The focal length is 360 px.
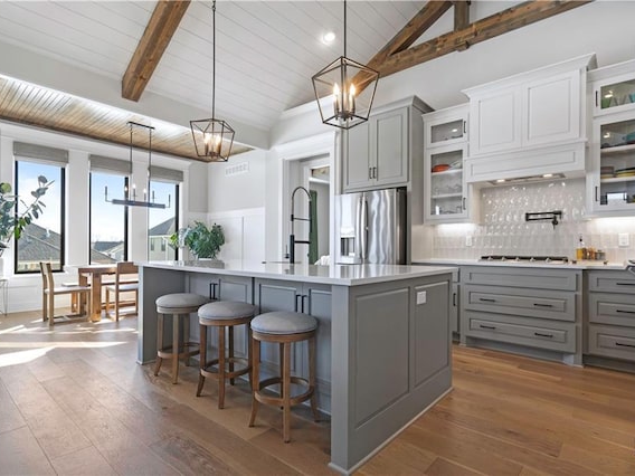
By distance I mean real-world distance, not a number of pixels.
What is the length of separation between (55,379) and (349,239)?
3.36 meters

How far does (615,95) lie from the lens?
3.28m

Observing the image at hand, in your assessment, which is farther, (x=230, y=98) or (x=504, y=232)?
(x=230, y=98)

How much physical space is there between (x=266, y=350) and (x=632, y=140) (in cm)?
374

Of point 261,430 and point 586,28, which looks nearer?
point 261,430

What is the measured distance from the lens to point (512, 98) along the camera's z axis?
3.69m

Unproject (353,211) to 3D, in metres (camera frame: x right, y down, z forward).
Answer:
(0.48, -0.35, 4.70)

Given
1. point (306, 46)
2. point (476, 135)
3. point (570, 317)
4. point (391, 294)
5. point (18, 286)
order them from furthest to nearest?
1. point (18, 286)
2. point (306, 46)
3. point (476, 135)
4. point (570, 317)
5. point (391, 294)

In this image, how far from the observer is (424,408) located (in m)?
2.35

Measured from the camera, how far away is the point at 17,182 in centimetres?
602

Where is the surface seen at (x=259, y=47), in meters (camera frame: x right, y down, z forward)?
(-0.76, -2.51, 4.70)

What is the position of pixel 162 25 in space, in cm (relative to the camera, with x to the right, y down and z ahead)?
(-167, -231, 388)

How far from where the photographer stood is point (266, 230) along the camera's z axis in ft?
20.6

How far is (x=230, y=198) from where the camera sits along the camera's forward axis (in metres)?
8.01

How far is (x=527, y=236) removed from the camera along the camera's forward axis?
156 inches

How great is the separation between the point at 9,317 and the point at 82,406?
4239 mm

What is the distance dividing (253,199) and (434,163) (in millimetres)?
4171

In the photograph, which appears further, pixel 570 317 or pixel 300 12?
pixel 300 12

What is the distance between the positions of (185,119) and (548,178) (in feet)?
15.8

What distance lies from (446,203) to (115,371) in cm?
392

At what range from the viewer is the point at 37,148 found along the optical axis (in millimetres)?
6022

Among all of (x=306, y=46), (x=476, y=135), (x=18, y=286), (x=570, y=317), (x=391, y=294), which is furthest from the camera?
(x=18, y=286)

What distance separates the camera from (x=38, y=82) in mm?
3956
